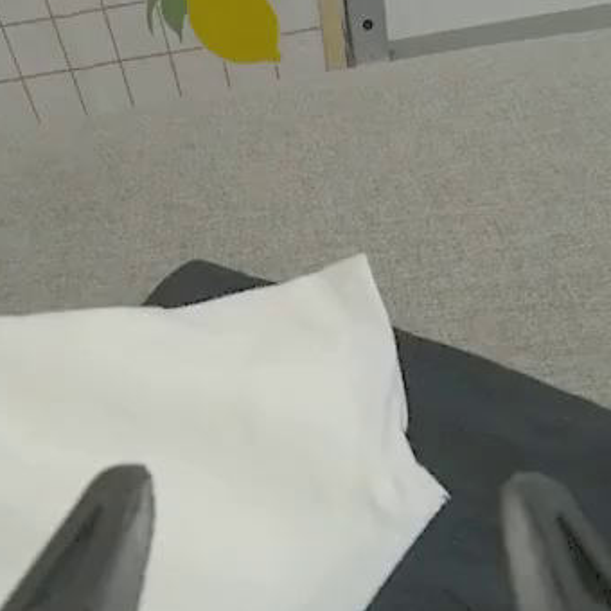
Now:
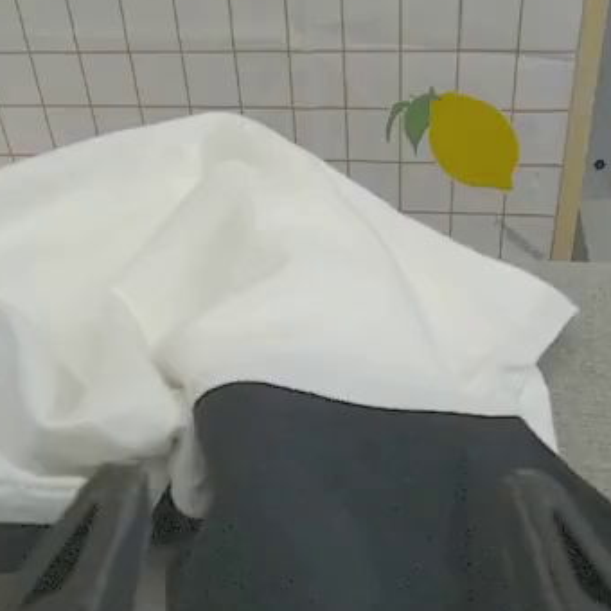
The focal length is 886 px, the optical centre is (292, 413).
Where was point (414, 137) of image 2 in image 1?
[176, 25]
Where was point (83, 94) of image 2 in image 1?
out of view
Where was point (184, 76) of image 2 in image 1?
out of view
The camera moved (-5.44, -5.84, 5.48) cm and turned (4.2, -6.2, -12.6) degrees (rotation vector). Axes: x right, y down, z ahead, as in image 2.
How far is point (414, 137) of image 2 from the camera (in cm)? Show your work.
In image 1: (176, 25)
Lens distortion: small
Without the rotation = (176, 25) rotated by (-4.2, 6.2, 12.6) degrees = (351, 96)
Parallax in x = 351 − 414 = -63 px
Pixels from centre = 351 − 292 = 59 px
Depth = (focal length × move right − pixels from centre × move ahead) ÷ parallax = (886 × (-5.44) − 59 × 5.48) ÷ (-63) = (-4819.84 − 323.32) ÷ (-63) = -5143.16 ÷ (-63) = 81.6 cm
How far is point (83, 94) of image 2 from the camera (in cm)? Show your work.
In image 1: out of view, so can't triangulate
Depth by eye ≈ 84.5 cm
